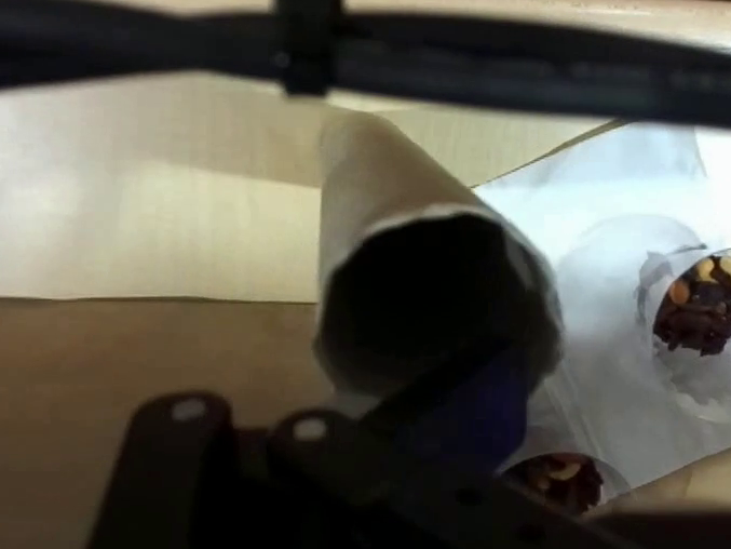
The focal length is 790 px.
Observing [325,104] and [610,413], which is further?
[610,413]

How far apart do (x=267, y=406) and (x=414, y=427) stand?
226mm

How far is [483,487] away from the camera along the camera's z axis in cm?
9.5

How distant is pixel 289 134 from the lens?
0.405 metres

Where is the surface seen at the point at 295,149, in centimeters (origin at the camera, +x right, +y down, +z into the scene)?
(-3.4, -6.3, 40.7)

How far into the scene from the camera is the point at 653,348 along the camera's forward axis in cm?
42.2

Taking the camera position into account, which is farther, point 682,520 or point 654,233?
point 654,233

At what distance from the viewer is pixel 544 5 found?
1.260ft

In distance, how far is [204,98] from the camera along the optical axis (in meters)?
0.401

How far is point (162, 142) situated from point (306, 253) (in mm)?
87

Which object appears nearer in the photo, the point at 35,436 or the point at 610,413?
the point at 35,436

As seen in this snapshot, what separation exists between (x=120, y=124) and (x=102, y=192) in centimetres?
3.5

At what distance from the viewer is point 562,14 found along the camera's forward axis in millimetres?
384

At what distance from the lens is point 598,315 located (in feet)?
1.375

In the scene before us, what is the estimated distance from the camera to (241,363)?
1.210 feet

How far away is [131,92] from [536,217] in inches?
8.18

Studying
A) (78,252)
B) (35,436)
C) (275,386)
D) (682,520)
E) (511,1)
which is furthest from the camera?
(78,252)

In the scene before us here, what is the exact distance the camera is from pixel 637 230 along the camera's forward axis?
16.00 inches

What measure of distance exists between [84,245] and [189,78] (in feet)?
0.328

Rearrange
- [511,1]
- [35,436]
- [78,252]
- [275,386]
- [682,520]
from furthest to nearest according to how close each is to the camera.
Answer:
[78,252] → [511,1] → [275,386] → [35,436] → [682,520]

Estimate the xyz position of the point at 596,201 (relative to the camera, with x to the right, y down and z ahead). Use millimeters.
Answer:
(122, -38, 403)

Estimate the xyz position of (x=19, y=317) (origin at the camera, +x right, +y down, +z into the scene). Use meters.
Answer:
(-0.162, 0.020, 0.413)

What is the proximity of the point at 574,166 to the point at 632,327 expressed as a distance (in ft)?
0.316
